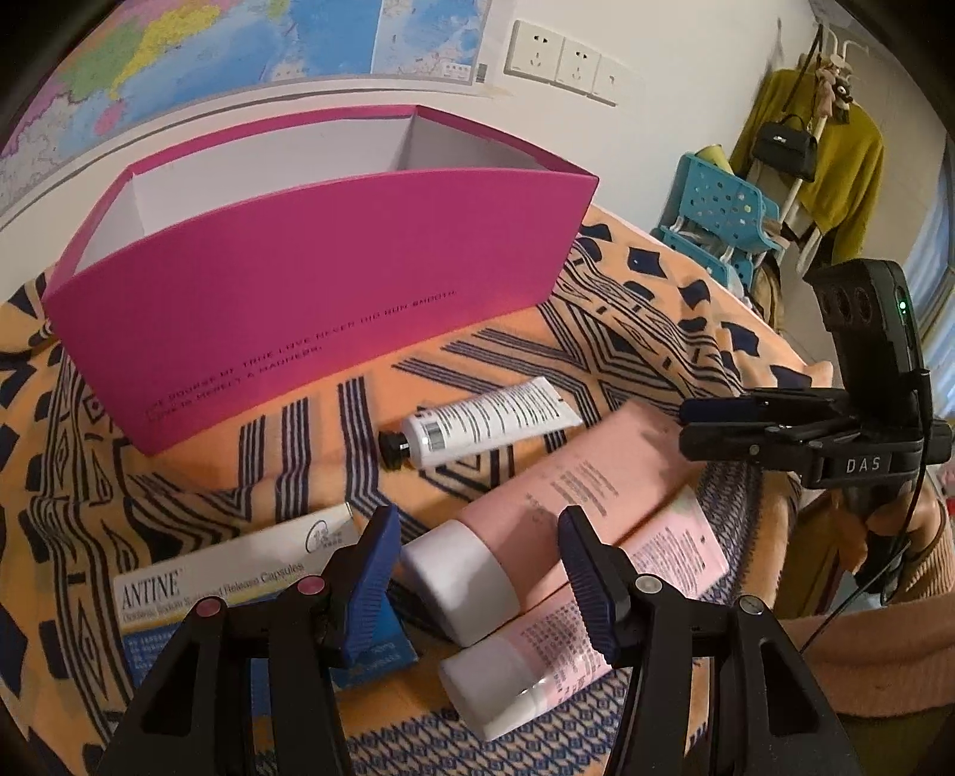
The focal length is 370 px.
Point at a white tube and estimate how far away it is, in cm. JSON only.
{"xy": [439, 434], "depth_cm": 15.0}
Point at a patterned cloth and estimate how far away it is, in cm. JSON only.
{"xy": [631, 322], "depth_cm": 27.3}
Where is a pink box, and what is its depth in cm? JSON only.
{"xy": [256, 259], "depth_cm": 11.0}
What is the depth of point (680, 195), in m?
0.707
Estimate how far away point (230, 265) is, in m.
0.103
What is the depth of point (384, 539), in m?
0.099
